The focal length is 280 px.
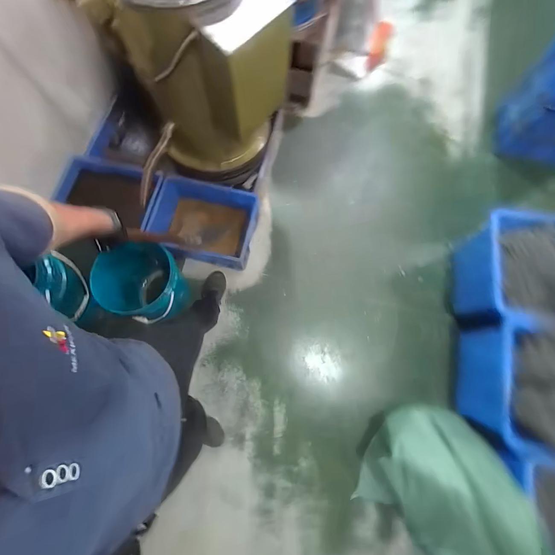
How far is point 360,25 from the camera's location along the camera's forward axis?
1818mm

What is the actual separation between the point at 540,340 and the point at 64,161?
2.07m

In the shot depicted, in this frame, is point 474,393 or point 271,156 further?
point 271,156

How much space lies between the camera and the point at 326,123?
1.63 m

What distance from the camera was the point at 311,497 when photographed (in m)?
1.16

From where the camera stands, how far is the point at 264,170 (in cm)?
150.7

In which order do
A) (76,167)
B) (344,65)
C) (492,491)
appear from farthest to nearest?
(344,65) → (76,167) → (492,491)

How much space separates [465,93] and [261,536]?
8.752ft

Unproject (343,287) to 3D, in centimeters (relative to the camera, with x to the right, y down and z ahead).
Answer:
(32.7, 5.0, 138.5)

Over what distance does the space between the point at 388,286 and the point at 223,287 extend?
0.78 metres

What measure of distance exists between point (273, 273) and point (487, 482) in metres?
1.11

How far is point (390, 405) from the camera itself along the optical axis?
47.40 inches

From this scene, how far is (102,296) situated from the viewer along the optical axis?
114.4 centimetres

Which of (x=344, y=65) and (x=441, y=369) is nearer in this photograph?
(x=441, y=369)

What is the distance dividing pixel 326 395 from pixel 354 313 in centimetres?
40.1

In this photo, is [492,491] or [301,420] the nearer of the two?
[492,491]

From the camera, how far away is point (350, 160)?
61.48 inches

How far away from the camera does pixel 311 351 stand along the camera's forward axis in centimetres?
133.0

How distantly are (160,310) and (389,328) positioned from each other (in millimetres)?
1009

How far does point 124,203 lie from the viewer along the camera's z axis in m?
1.48

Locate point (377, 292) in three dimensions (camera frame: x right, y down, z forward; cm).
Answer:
(48.2, 7.1, 134.6)

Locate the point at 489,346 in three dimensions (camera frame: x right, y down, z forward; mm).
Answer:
(828, 271, 1091)

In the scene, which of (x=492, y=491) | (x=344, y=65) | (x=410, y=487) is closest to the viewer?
(x=492, y=491)
